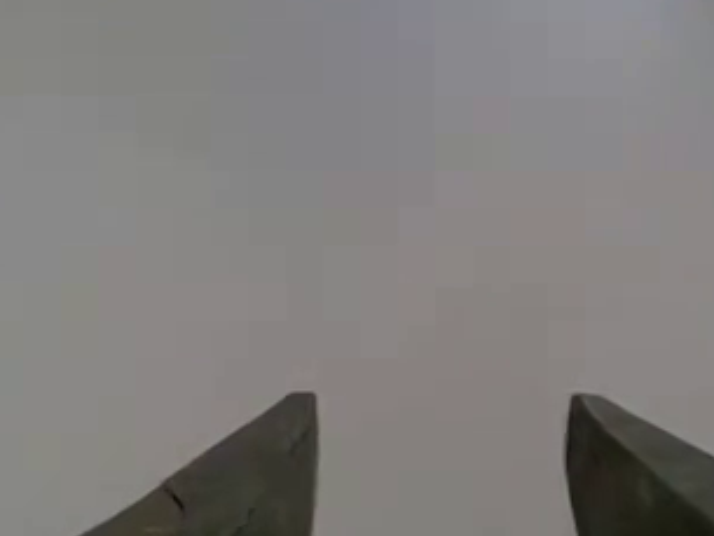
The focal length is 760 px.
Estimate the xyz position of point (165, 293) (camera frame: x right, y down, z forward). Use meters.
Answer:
(-0.059, 0.008, 0.235)

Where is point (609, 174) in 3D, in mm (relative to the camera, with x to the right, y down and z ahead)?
(89, -33, 268)

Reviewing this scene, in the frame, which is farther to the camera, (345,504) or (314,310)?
(314,310)

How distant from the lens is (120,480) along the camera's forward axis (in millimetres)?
210

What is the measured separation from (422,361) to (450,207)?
56 millimetres

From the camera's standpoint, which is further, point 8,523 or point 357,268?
point 357,268

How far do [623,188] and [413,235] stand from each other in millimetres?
78

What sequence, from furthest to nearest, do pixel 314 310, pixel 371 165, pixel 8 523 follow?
1. pixel 371 165
2. pixel 314 310
3. pixel 8 523

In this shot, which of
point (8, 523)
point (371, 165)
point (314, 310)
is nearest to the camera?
point (8, 523)

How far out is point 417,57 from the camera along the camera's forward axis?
0.929 feet

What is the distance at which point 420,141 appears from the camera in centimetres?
26.7

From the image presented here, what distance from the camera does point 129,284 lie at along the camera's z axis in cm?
23.6

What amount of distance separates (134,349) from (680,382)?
16.9 cm

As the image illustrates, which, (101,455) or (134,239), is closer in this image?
(101,455)

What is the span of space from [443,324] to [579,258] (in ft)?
0.174

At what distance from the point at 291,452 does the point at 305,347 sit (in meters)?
0.146

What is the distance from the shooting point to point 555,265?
250mm

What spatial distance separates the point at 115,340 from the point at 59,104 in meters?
0.090

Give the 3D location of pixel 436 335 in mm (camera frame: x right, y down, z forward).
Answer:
(25, 21, 236)

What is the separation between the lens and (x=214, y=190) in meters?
0.253

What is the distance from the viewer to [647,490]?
0.076 m

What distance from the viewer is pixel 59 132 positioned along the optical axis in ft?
0.846

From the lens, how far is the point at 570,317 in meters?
0.242
